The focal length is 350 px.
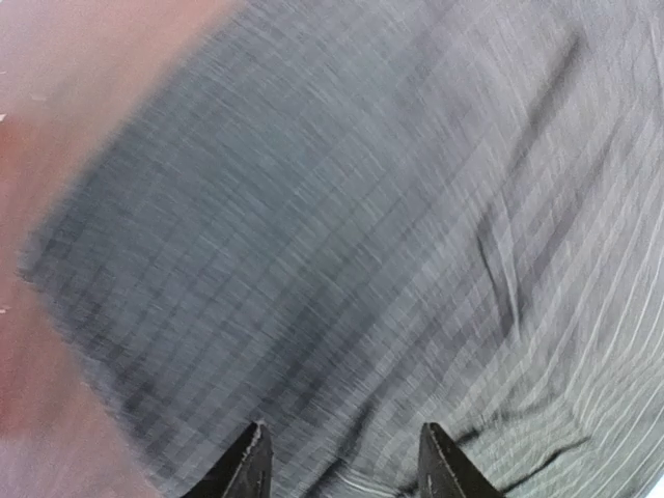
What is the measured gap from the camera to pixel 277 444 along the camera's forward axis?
139 mm

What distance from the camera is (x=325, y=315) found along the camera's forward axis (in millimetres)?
140

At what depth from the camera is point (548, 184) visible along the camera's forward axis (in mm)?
139

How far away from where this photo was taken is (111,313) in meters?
0.147

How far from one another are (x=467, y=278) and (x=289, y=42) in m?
0.136

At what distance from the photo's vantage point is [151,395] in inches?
5.66

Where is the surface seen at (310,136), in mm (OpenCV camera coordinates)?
(-13, -53, 143)

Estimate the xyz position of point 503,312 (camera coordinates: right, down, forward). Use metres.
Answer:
(0.072, 0.023, 0.141)

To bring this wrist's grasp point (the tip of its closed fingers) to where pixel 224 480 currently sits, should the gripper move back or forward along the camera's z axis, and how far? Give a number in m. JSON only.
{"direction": "back", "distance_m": 0.031}

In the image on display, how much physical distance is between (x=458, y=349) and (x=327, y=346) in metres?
0.056

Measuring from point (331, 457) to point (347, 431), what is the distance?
16 millimetres

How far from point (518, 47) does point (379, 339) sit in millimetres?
158

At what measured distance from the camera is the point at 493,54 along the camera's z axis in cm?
13.9

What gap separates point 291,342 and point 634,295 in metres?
0.177

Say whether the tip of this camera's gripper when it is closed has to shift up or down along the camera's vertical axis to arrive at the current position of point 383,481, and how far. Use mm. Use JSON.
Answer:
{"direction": "down", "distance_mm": 54}

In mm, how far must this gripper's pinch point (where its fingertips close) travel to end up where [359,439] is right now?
55

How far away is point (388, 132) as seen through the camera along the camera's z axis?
0.141 meters

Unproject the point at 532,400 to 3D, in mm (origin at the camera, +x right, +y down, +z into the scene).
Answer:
(93, 68, 142)

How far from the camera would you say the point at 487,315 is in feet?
0.462

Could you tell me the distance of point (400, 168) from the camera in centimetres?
14.0

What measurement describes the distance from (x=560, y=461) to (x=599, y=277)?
0.100 metres

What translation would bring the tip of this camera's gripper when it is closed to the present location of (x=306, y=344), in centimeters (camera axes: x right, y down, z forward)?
(-1.5, -1.8, 4.7)
